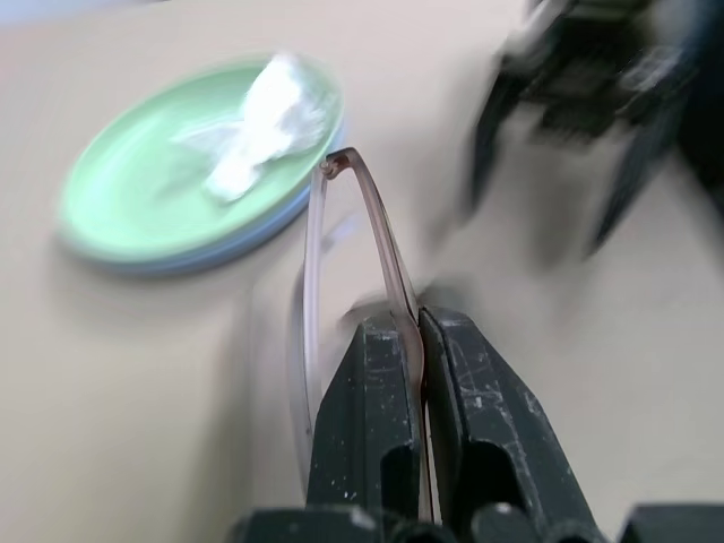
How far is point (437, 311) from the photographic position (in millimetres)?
89

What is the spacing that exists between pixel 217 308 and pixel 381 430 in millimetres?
188

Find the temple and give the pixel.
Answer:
(382, 235)

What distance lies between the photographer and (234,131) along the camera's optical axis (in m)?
0.308

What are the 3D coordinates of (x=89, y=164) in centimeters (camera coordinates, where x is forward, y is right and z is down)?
(30.4, -18.7, -7.5)

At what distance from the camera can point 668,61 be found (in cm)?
18.4

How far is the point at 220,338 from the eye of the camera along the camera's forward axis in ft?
0.728

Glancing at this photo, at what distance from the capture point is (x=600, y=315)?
204 millimetres

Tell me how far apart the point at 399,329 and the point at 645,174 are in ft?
0.513

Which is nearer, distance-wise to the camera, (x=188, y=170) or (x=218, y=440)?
(x=218, y=440)

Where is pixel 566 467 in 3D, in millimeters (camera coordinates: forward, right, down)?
(60, 28, 27)

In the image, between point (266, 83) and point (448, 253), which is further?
point (266, 83)

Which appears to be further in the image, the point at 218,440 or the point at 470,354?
the point at 218,440

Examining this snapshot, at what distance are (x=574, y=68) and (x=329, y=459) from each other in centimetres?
20.9

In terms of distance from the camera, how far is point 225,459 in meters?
0.187

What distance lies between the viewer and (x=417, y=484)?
0.063 m

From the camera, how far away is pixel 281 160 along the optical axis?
287 mm

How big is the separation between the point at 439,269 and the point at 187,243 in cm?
13.6
